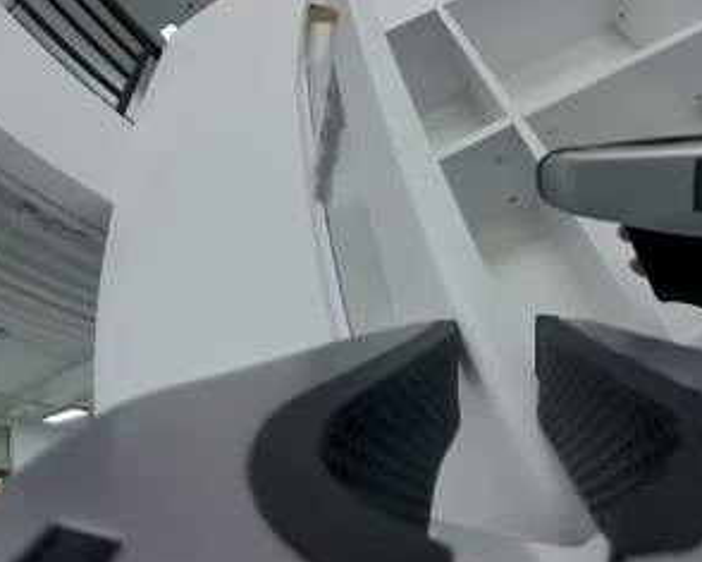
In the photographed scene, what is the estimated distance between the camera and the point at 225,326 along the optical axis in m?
0.875

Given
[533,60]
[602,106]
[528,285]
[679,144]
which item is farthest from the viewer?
[533,60]

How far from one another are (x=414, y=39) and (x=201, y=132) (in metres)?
0.898

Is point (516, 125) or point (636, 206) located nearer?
point (636, 206)

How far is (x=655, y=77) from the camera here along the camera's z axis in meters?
0.315

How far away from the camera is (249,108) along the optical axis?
3.575ft

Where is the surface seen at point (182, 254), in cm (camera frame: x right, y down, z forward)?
(-45.8, -5.1, 103.3)

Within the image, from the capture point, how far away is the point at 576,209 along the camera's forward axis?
0.114 m

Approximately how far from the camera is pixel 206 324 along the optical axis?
91.3cm

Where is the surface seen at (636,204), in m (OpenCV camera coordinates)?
(0.095, -0.020, 0.096)

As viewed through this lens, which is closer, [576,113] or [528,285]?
[576,113]

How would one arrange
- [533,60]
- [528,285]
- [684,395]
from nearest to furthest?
1. [684,395]
2. [528,285]
3. [533,60]

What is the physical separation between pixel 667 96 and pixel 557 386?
1.837 ft

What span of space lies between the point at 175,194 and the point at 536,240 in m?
1.063

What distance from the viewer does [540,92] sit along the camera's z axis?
0.593 m

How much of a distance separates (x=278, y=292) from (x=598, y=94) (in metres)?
0.697

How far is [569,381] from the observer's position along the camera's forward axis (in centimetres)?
9.7

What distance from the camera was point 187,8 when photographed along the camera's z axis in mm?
2712

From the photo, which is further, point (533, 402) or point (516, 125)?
point (516, 125)

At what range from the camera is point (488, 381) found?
122mm

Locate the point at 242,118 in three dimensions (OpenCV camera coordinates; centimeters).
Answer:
(-36.2, -47.4, 108.9)

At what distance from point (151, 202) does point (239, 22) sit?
89.5 cm

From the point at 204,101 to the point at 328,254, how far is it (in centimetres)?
115.7
